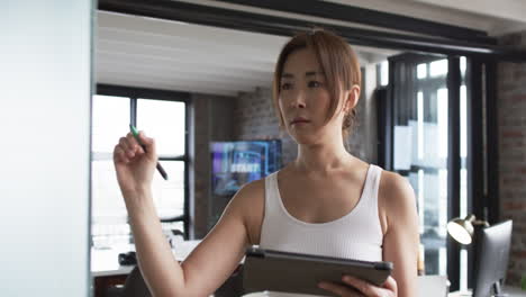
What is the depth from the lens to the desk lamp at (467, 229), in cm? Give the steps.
Opposite edges: (452, 238), (475, 215)
Physical size parallel to the image plane ≈ 17.4 cm
Size in the image = √((475 - 452)² + (238 - 215)²) = 33 px
Focal length ≈ 540 px
Depth = focal length × physical size / size in the image = 540 × 17.4 / 33 = 284.7 cm
